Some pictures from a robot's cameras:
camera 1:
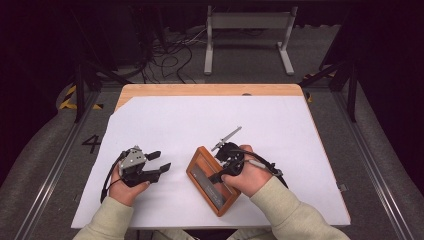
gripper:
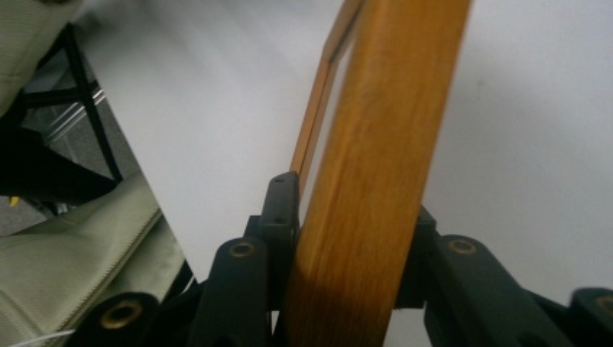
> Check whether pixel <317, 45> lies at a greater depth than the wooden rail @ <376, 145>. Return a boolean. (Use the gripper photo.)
True
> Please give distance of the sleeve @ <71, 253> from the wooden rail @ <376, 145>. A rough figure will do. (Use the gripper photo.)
~0.30 meters
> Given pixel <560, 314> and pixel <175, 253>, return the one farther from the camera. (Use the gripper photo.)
Looks like pixel <175, 253>.
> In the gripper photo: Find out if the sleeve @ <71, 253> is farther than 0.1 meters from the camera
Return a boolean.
True
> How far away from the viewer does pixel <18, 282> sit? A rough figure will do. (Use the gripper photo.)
Approximately 0.23 meters.
